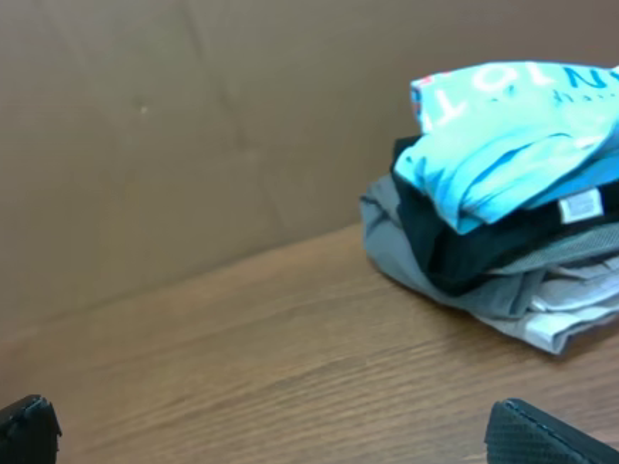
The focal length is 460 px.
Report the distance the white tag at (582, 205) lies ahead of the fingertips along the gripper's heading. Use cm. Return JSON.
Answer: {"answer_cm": 22.9}
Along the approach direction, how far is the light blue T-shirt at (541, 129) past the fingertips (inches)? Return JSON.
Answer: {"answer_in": 10.9}
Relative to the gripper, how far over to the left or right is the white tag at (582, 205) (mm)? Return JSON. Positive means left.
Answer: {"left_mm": -212}
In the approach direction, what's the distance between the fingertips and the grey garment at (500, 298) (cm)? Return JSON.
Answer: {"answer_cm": 22.8}
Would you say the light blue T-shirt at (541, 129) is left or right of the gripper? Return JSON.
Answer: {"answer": "right"}
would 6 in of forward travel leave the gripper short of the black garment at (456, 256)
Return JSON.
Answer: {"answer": true}
